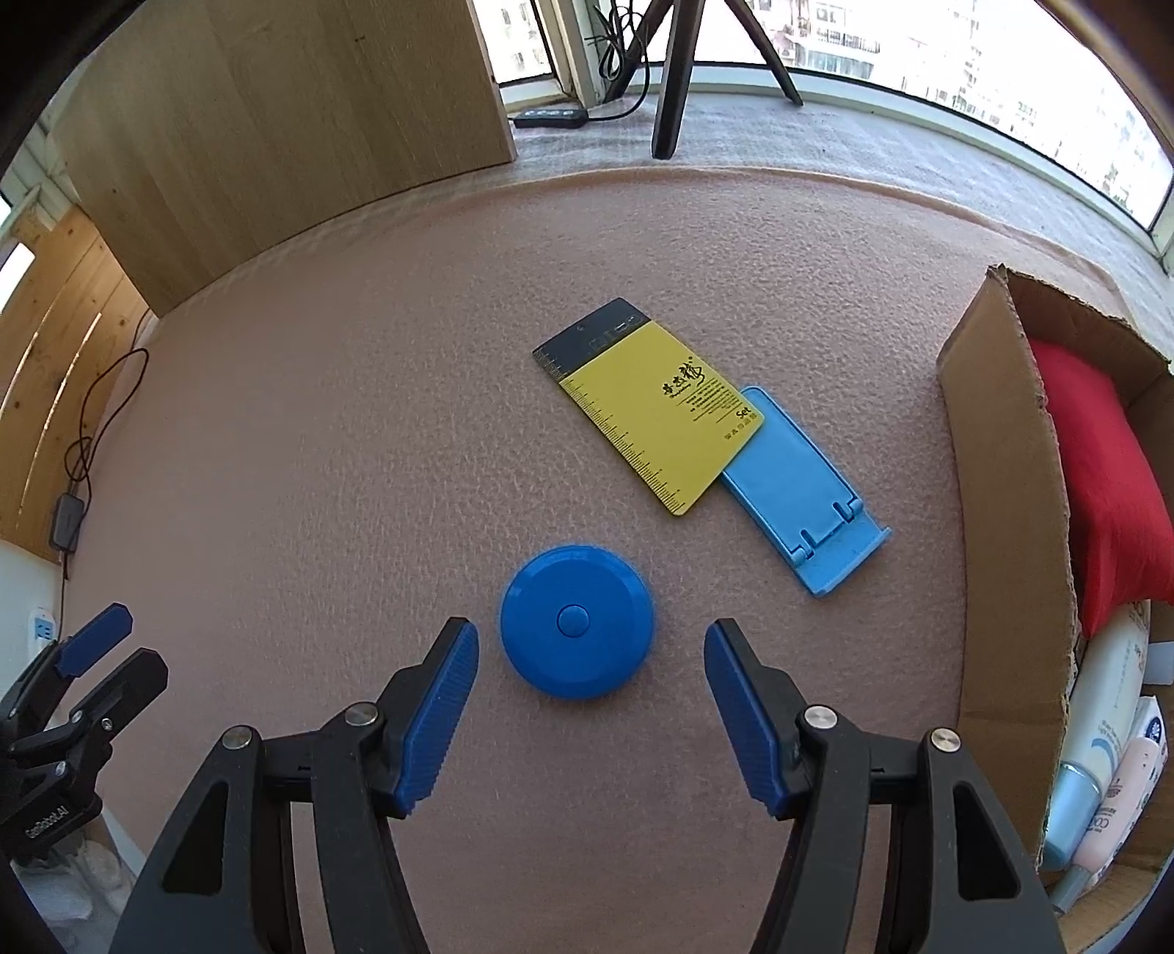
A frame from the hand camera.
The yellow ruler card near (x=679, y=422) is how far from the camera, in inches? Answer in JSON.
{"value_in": 6.4}

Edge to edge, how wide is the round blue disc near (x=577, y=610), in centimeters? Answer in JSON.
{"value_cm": 4.9}

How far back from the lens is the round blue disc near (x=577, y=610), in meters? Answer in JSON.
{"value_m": 0.139}

